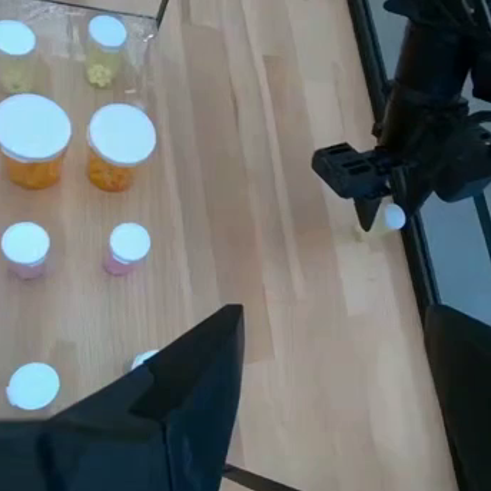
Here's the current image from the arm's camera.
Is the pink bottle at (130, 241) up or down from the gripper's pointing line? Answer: down
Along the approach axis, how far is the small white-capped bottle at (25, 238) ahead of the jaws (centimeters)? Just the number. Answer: 17.2
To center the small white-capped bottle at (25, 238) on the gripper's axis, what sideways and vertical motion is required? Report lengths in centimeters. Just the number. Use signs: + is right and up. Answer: -16.9, -3.5
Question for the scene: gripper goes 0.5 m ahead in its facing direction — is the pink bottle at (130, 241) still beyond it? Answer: nope
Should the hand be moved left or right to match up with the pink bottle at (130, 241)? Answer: left
